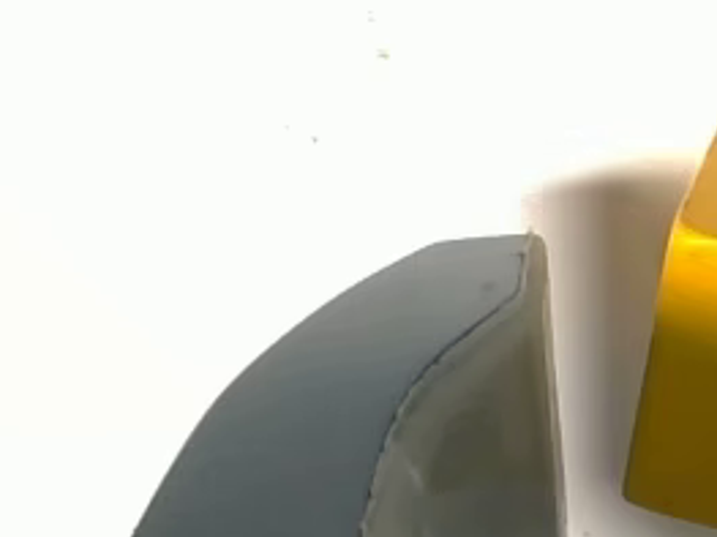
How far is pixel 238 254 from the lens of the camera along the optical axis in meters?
0.193

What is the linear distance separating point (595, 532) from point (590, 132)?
7.8 centimetres

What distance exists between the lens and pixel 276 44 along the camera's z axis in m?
0.170

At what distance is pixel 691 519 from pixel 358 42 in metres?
0.085

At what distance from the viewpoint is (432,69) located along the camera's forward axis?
0.527 feet

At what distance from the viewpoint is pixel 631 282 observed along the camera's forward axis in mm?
162

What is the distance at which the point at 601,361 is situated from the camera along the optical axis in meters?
0.171

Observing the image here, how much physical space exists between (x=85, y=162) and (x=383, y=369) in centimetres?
11.7

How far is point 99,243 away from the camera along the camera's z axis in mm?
207

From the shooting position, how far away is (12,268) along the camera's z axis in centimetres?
21.9

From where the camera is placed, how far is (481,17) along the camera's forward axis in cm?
15.3

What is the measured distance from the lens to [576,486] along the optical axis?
0.186 m

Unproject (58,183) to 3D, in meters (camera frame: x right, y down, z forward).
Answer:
(-0.053, -0.015, 0.204)

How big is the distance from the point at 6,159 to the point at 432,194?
0.083 meters

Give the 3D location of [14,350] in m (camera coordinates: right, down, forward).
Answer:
(-0.069, 0.017, 0.231)

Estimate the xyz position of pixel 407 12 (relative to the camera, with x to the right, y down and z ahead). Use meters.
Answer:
(0.008, -0.037, 0.158)
